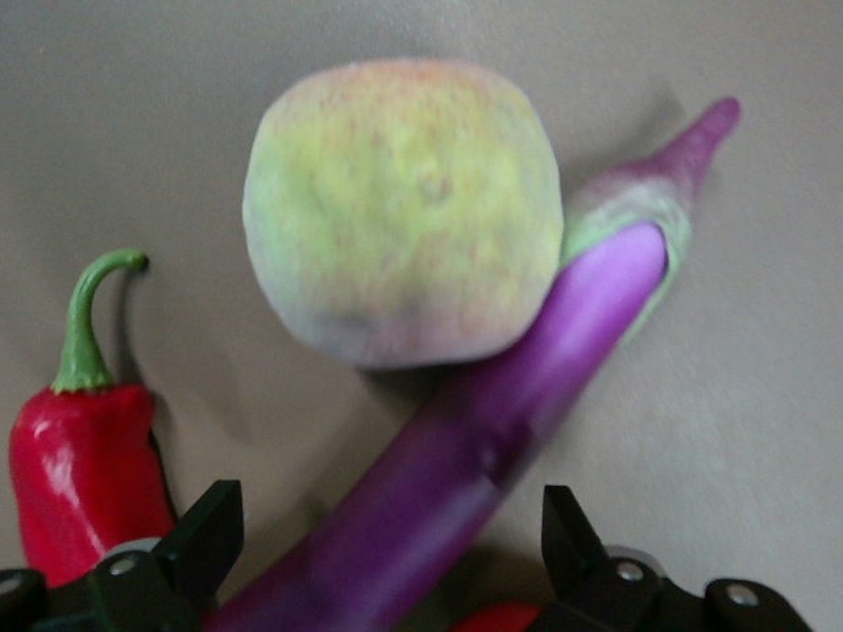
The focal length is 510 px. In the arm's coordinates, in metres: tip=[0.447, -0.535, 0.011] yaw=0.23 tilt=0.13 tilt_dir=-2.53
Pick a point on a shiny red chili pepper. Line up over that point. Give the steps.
Shiny red chili pepper: pixel (79, 461)
Spot straight below the gripper: (393, 514)
Error right in the picture: about -0.098 m
Error up in the picture: about 0.021 m
Picture right, in the arm's axes = (cos(yaw), sin(yaw)) = (cos(0.23), sin(0.23)) = (0.974, 0.228)
Picture up, in the arm's axes = (-sin(yaw), cos(yaw)) = (-0.228, 0.974)
Move = error right * picture right + error up * picture up = -0.098 * (0.974, 0.228) + 0.021 * (-0.228, 0.974) = (-0.100, -0.002) m
Target = tip + move = (0.447, -0.535) + (-0.100, -0.002) = (0.347, -0.537) m
Length of the move = sqrt((-0.100)^2 + (-0.002)^2) = 0.100 m
Lined up before the move (within 0.02 m)? 0.100 >= 0.02, so no
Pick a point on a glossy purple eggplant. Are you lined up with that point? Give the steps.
Glossy purple eggplant: pixel (501, 421)
Spot straight below the gripper: (393, 514)
Error right in the picture: about 0.034 m
Error up in the picture: about 0.039 m
Picture right, in the arm's axes = (cos(yaw), sin(yaw)) = (cos(0.23), sin(0.23)) = (0.974, 0.228)
Picture up, in the arm's axes = (-sin(yaw), cos(yaw)) = (-0.228, 0.974)
Move = error right * picture right + error up * picture up = 0.034 * (0.974, 0.228) + 0.039 * (-0.228, 0.974) = (0.024, 0.046) m
Target = tip + move = (0.447, -0.535) + (0.024, 0.046) = (0.471, -0.489) m
Length of the move = sqrt(0.024^2 + 0.046^2) = 0.052 m
Lined up (within 0.02 m)? 0.052 >= 0.02, so no
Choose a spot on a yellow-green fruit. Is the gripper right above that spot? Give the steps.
Yellow-green fruit: pixel (402, 224)
Spot straight below the gripper: (393, 514)
Error right in the picture: about 0.015 m
Error up in the picture: about 0.089 m
Picture right, in the arm's axes = (cos(yaw), sin(yaw)) = (cos(0.23), sin(0.23)) = (0.974, 0.228)
Picture up, in the arm's axes = (-sin(yaw), cos(yaw)) = (-0.228, 0.974)
Move = error right * picture right + error up * picture up = 0.015 * (0.974, 0.228) + 0.089 * (-0.228, 0.974) = (-0.006, 0.090) m
Target = tip + move = (0.447, -0.535) + (-0.006, 0.090) = (0.441, -0.445) m
Length of the move = sqrt((-0.006)^2 + 0.090^2) = 0.090 m
Lined up (within 0.02 m)? 0.090 >= 0.02, so no
